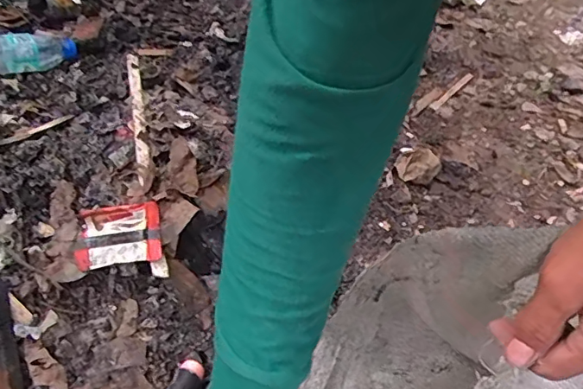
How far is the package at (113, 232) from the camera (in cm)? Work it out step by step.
Opposite edges: (73, 251), (161, 239)
True size ~ 10.2 cm
Size in pixels = sqrt((161 - 73)**2 + (251 - 239)**2) = 89 px
Focal length ~ 520 px
Depth = focal length * true size / size in pixels = 520 * 10.2 / 89 = 59.6 cm
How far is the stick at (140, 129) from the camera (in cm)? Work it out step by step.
Opposite edges: (130, 53), (146, 190)
True size ~ 19.4 cm
Size in pixels = sqrt((146 - 130)**2 + (190 - 53)**2) = 138 px
Depth = focal length * true size / size in pixels = 520 * 19.4 / 138 = 73.1 cm
